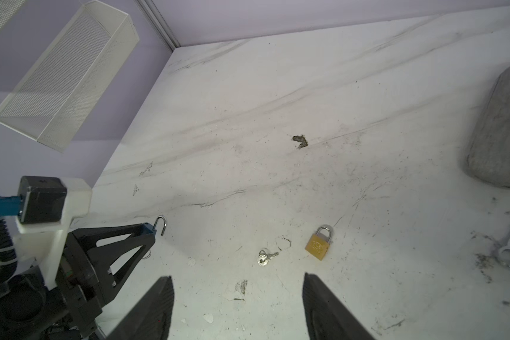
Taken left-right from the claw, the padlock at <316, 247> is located 0.114 m right.
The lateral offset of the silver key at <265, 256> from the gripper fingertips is 0.049 m right.
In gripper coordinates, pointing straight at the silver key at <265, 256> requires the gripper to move down.
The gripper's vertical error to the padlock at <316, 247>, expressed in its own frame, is 0.122 m down.
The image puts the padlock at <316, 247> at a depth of 0.273 m.
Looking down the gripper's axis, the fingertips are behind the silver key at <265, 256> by 0.154 m.
